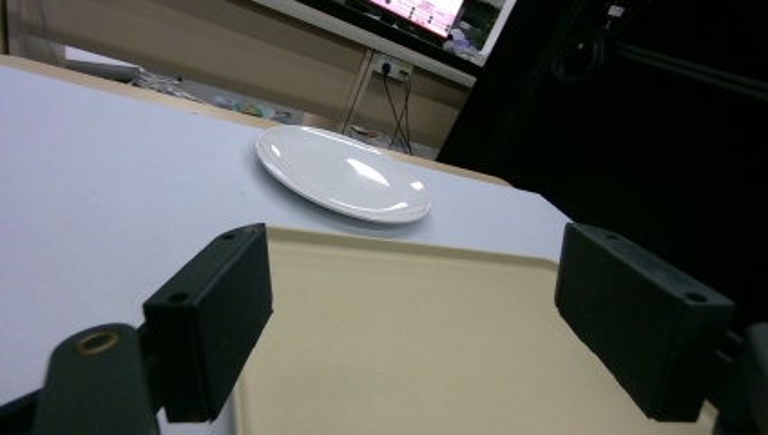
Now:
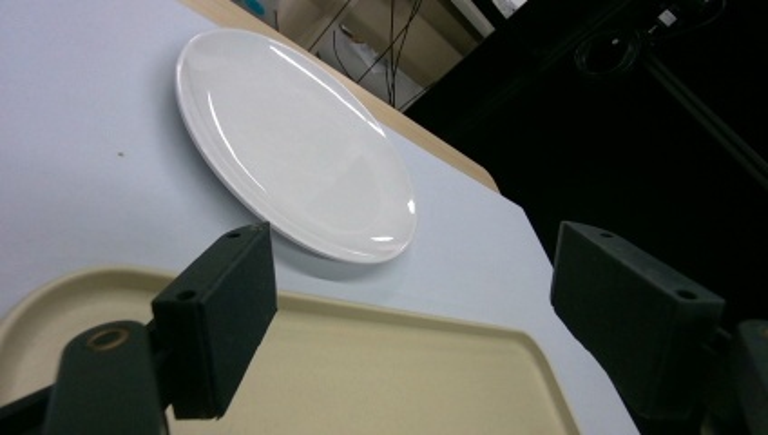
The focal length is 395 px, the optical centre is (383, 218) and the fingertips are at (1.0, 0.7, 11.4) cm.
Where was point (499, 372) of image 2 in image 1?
[530, 286]
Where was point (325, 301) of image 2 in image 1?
[382, 240]
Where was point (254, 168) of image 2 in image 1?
[317, 188]
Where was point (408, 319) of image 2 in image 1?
[441, 250]
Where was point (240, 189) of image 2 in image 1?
[312, 195]
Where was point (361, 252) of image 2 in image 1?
[396, 217]
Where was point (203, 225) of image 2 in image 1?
[297, 217]
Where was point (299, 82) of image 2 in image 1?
[327, 143]
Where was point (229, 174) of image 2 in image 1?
[306, 191]
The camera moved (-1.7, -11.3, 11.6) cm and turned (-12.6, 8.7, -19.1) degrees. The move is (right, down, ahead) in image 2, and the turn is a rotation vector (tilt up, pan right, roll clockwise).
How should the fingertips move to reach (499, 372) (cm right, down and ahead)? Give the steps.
In image 1: (530, 286)
Lens distortion: small
Without the rotation = (530, 286) rotated by (12.6, -8.7, 19.1) degrees = (449, 231)
Parallax in y = 231 - 372 = -141 px
Pixels from centre = 231 - 218 = 13 px
Depth = (focal length * move down - pixels from centre * move ahead) / parallax = (395 * (-11.3) - 13 * 11.6) / (-141) = (-4463.5 - 150.8) / (-141) = -4614.3 / (-141) = 32.7 cm
Right of the camera ~ 9.6 cm
Down from the camera ~ 12.9 cm
Offset = (right, down, depth) - fingertips = (9.6, 12.9, 32.7) - (1.0, 0.7, 11.4) = (8.6, 12.2, 21.3) cm
Would the fingertips close on that exact spot? no
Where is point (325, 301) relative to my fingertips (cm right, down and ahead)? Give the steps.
In image 1: (382, 240)
Lens distortion: small
Without the rotation = (382, 240) rotated by (12.6, -8.7, 19.1) degrees = (329, 142)
Parallax in y = 142 - 301 = -159 px
Pixels from centre = 142 - 218 = -76 px
Depth = (focal length * move down - pixels from centre * move ahead) / parallax = (395 * (-11.3) - (-76) * 11.6) / (-159) = (-4463.5 - (-881.6)) / (-159) = -3581.9 / (-159) = 22.5 cm
Right of the camera = (x - centre x) * depth / focal length = (325 - 383) * 22.5 / 395 = -3.3 cm
Down from the camera = (y - centre y) * depth / focal length = (301 - 218) * 22.5 / 395 = 4.7 cm
Offset = (right, down, depth) - fingertips = (-3.3, 4.7, 22.5) - (1.0, 0.7, 11.4) = (-4.3, 4.0, 11.1) cm
Would the fingertips close on that exact spot? no
